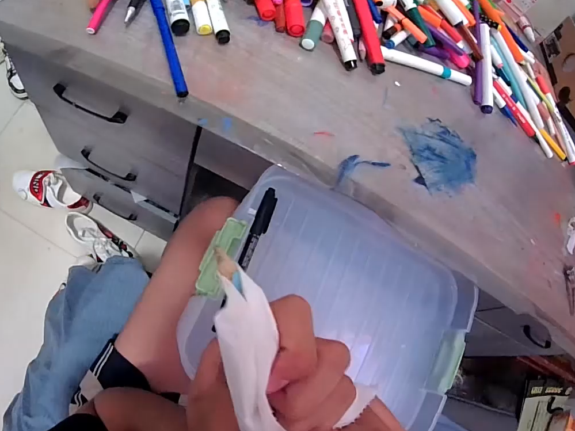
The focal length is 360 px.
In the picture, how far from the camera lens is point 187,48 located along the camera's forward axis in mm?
250

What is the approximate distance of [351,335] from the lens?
32.5 cm

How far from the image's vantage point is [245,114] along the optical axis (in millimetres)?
248

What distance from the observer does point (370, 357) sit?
328 mm

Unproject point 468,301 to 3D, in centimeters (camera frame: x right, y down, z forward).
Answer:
(22.9, 10.3, 39.1)

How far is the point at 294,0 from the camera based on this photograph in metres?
0.290

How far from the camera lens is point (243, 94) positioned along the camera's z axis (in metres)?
0.253

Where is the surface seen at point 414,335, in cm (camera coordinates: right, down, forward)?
(14.3, 12.8, 35.7)

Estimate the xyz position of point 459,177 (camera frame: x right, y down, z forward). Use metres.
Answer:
(0.167, -0.036, 0.311)

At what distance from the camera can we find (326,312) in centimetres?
32.3

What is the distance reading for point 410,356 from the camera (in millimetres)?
347

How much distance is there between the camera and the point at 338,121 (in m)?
0.276

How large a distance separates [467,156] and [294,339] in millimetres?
288
